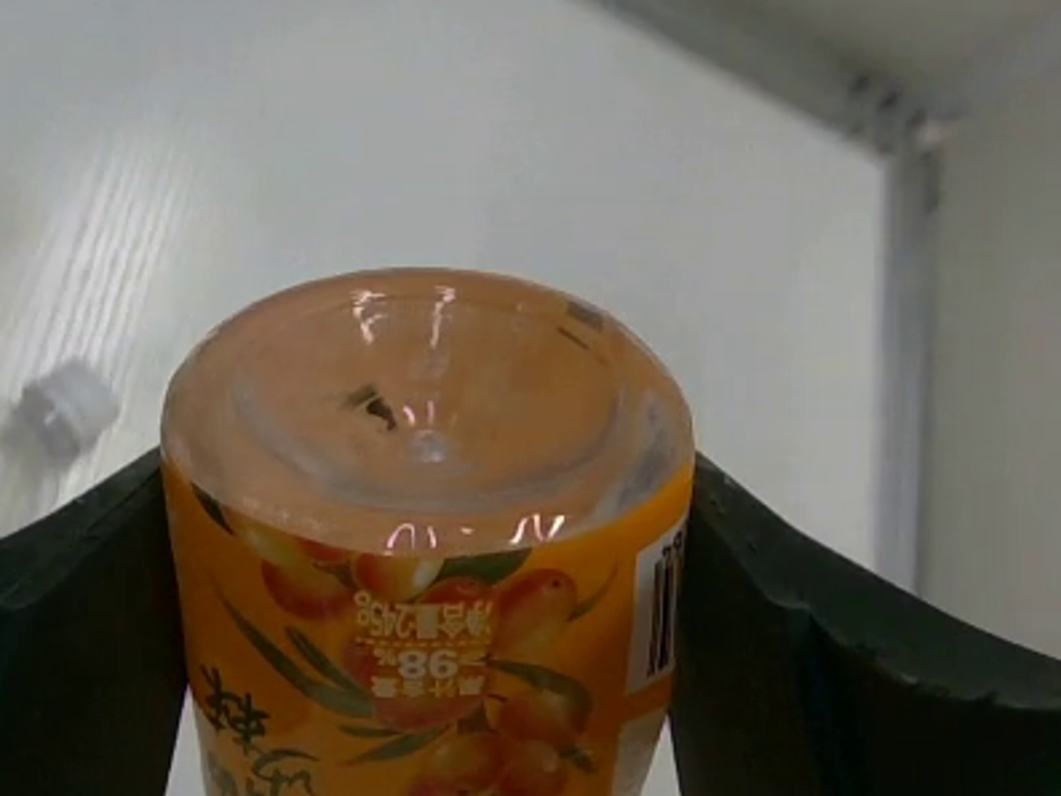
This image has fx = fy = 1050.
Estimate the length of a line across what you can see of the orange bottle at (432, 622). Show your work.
True span ≈ 5.6 cm
Opposite edges: (183, 622), (677, 622)
Span in the image = 677 − 183 = 494 px
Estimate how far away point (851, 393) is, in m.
0.649
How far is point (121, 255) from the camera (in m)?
0.463
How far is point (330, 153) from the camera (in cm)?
52.4
